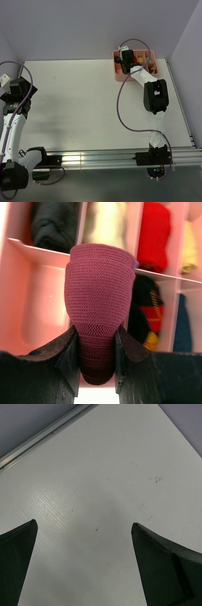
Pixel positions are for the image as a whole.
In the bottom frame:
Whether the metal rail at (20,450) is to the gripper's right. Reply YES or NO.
NO
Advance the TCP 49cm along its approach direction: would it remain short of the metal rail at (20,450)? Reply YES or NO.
NO
